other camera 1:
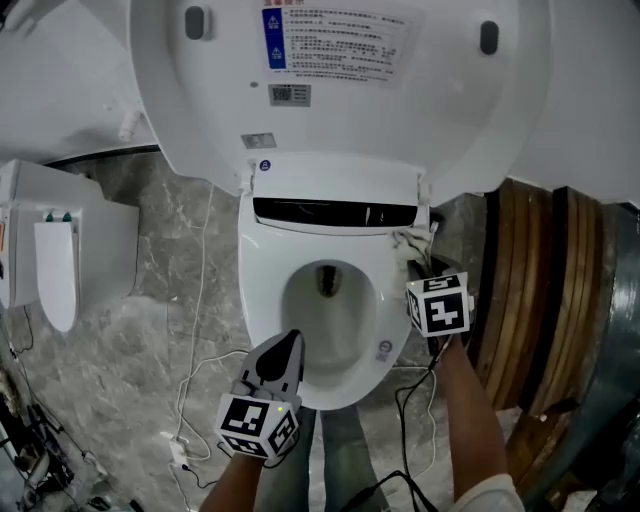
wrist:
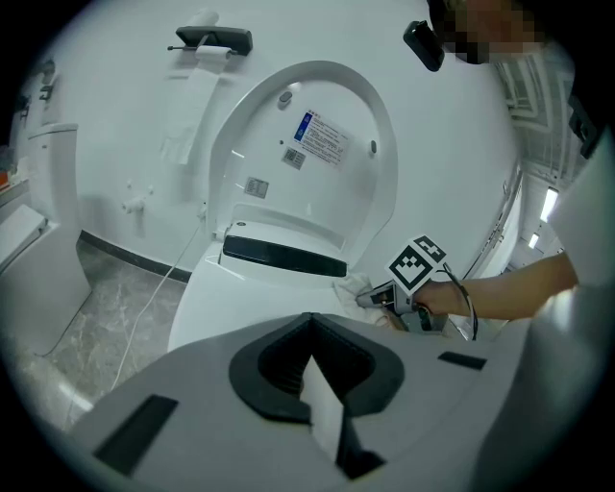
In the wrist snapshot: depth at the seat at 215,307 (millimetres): 200
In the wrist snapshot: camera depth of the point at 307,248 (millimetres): 342
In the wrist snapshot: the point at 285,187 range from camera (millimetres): 322
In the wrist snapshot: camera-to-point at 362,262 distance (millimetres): 789
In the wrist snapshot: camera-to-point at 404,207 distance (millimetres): 657
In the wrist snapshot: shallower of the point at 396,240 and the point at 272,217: point at 272,217
